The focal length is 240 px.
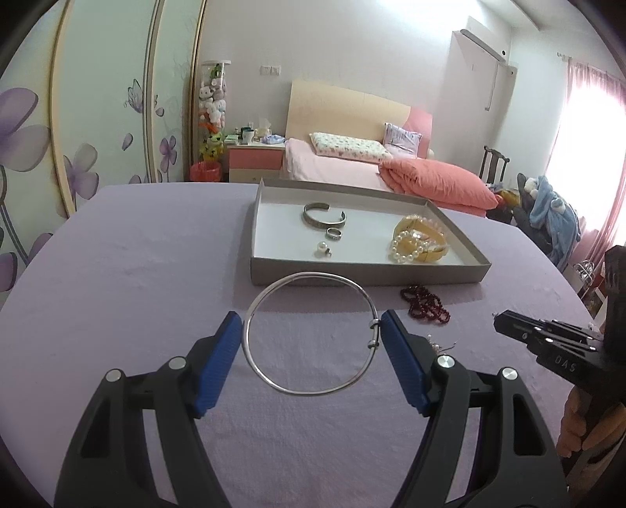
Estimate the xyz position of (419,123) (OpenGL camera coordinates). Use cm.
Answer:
(110.4, 136.2, -203.7)

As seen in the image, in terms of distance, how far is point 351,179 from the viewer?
1417mm

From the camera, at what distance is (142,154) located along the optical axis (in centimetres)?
106.3

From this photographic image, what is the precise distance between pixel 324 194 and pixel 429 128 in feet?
7.944

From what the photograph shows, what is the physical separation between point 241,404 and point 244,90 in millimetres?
2286

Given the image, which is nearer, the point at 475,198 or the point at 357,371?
the point at 357,371

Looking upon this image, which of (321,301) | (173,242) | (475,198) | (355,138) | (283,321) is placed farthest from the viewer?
(355,138)

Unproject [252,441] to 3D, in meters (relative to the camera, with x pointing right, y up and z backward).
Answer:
(-0.040, -0.126, -0.122)

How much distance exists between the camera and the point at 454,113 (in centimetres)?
204.9

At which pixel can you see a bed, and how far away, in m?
[352,164], 1.677 m

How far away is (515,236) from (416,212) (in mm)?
396

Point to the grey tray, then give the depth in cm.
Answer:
(368, 276), 24.9 cm

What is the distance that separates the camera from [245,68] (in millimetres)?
1580

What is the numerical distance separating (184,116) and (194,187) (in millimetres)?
1805

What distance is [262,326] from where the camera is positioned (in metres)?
0.201

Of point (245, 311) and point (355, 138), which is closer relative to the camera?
point (245, 311)

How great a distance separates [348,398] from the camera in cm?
16.0

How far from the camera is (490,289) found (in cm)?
29.6

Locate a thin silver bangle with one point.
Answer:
(274, 387)

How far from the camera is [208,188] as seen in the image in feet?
1.312
